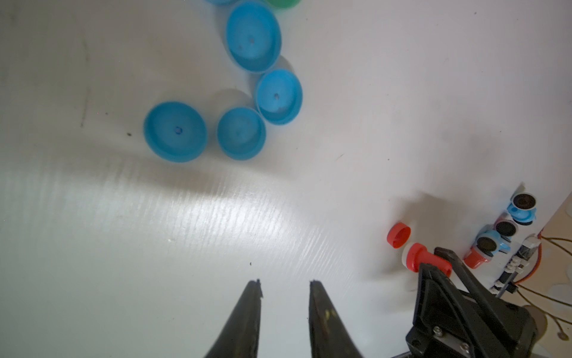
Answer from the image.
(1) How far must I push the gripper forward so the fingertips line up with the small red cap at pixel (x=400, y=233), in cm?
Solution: 10 cm
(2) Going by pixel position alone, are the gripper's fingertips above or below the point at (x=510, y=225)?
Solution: below
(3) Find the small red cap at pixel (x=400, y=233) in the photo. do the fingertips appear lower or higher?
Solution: lower
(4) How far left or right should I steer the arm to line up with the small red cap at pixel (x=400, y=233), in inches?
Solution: 5 in right
